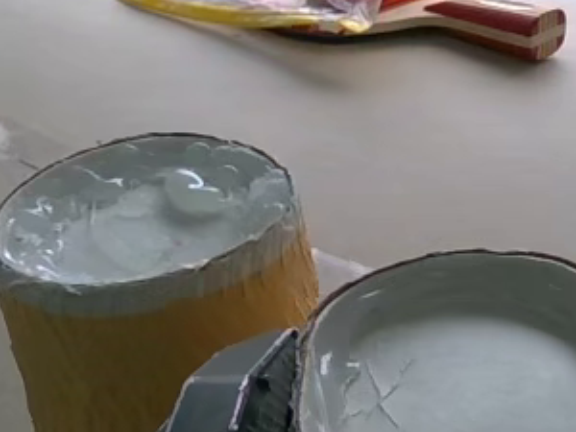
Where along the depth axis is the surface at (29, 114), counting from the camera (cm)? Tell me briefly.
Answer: Roughly 39 centimeters.
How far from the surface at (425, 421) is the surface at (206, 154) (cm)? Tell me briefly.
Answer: Approximately 8 centimeters.
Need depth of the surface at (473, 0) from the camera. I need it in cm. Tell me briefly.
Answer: The surface at (473, 0) sits about 43 centimeters away.
